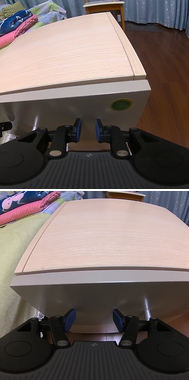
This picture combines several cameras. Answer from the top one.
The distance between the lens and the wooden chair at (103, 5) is 88.7 cm.
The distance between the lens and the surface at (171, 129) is 52.1 cm.
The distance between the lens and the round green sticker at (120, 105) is 11.7 cm.
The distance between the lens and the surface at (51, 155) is 5.5 cm.
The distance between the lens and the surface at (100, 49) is 17.5 cm.
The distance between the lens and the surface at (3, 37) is 55.3 cm.
